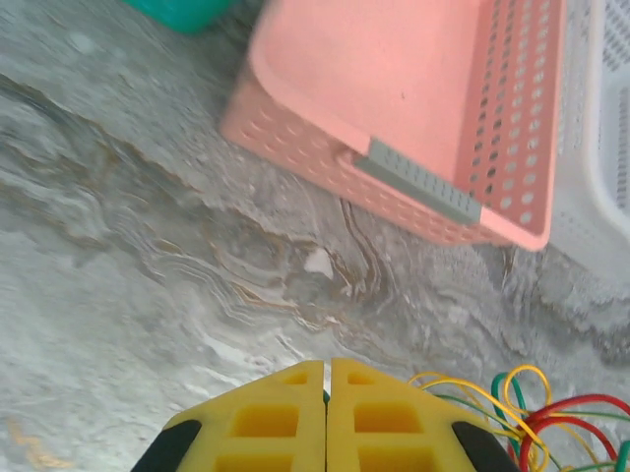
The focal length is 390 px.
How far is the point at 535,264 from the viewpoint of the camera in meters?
0.372

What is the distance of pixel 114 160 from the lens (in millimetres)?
199

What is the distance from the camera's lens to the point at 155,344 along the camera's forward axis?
7.70 inches

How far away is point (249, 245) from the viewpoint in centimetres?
22.9

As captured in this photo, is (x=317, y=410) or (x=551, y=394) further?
(x=551, y=394)

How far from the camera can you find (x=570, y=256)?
1.282ft

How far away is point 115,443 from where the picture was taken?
0.181 m

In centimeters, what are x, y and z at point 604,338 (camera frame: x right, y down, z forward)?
(31.1, 11.2, 41.7)

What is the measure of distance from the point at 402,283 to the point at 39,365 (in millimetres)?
219

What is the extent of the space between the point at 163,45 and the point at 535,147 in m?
0.253

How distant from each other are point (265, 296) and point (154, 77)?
0.140m

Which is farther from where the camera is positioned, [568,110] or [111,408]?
[568,110]

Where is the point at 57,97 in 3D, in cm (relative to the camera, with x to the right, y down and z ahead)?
(-13.0, -6.9, 19.0)

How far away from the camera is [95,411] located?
0.586 ft

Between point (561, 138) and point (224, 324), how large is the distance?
0.824ft

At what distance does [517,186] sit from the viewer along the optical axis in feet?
0.886

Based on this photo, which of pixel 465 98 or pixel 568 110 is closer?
pixel 568 110

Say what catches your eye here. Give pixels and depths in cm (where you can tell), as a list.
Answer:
- pink basket [394, 108]: 30.3 cm
- cables [536, 413]
